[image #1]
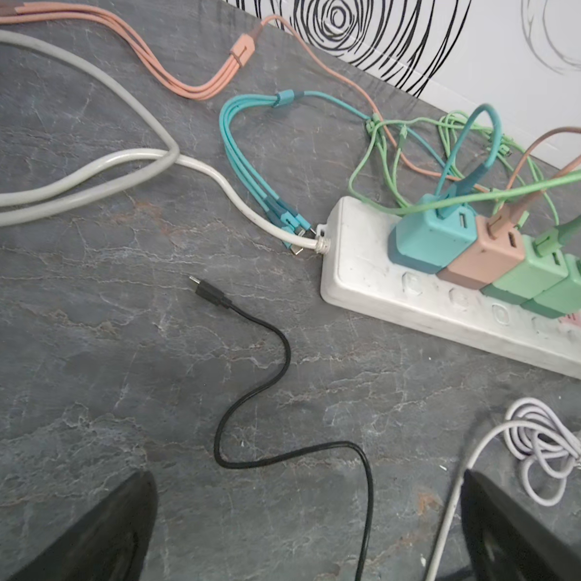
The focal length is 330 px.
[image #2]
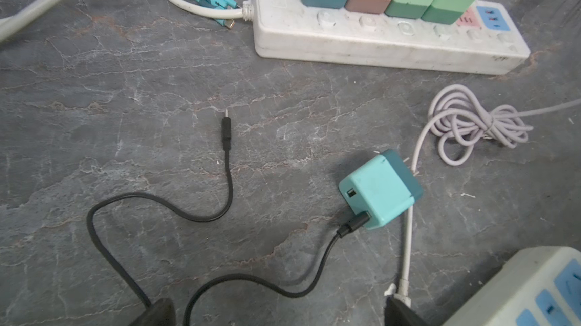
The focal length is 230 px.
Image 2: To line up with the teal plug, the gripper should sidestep right.
